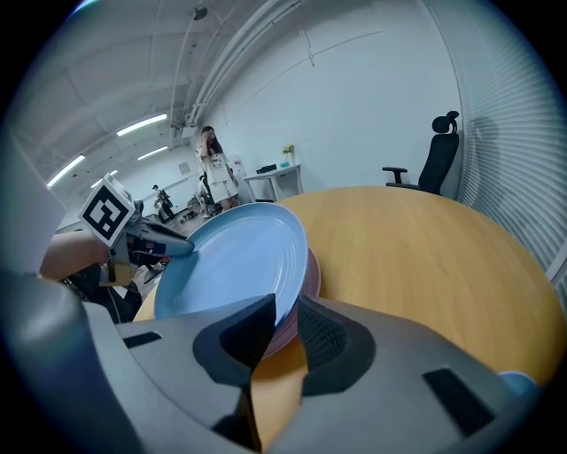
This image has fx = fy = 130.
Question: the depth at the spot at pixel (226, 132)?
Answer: Its depth is about 285.8 cm.

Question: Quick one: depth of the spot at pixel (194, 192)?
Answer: 580.5 cm or so.

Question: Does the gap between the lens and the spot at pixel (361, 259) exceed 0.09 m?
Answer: yes

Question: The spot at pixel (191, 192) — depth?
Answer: Roughly 571.0 cm from the viewpoint.

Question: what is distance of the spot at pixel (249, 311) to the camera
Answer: Looks like 7.5 cm.

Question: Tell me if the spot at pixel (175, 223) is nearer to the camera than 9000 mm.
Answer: yes

